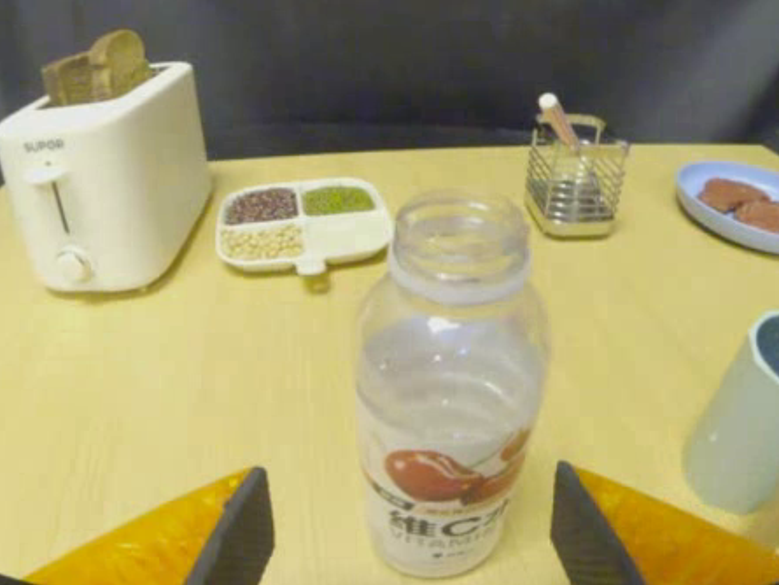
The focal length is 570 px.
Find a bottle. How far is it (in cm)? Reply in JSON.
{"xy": [454, 333], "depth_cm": 14.7}
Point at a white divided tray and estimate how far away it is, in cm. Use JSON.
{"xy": [336, 237], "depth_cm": 46.5}
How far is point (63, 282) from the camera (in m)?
0.385
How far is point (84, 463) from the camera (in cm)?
25.9
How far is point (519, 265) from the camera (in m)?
0.148
